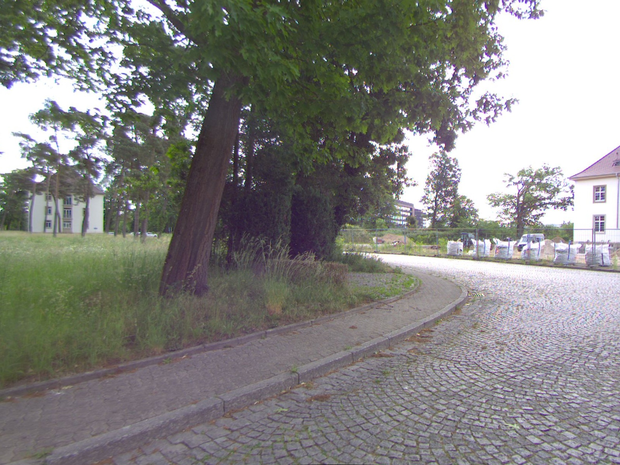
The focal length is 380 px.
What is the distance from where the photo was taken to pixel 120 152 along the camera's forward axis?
179ft

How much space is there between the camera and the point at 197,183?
22.0 ft

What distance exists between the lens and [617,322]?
20.5 feet

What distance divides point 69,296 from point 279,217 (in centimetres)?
604

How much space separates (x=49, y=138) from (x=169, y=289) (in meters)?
65.3

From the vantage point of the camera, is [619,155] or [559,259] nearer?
[559,259]

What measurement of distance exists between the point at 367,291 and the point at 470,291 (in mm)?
3896

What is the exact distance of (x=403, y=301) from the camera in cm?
810

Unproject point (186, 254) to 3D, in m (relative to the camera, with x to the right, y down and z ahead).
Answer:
(-2.12, 0.36, 6.74)

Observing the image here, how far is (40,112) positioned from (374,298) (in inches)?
255

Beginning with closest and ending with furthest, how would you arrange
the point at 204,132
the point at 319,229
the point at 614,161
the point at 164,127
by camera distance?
1. the point at 204,132
2. the point at 164,127
3. the point at 319,229
4. the point at 614,161

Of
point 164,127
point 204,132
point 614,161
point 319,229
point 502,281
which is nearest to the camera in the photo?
point 204,132

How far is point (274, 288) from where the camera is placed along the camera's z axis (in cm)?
665

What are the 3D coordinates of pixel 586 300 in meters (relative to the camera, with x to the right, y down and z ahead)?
(6.46, 1.54, 8.48)

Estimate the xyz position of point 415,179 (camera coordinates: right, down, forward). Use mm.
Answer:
(5917, -2880, 21053)

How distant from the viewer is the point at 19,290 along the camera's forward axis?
6.40 meters

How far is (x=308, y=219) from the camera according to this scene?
14.4m

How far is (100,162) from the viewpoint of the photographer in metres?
65.3

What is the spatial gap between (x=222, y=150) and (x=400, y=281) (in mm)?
6509

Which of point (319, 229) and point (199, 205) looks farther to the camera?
point (319, 229)

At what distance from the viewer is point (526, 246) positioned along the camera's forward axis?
22.7m

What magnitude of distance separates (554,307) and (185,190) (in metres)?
7.77

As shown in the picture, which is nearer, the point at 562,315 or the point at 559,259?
the point at 562,315
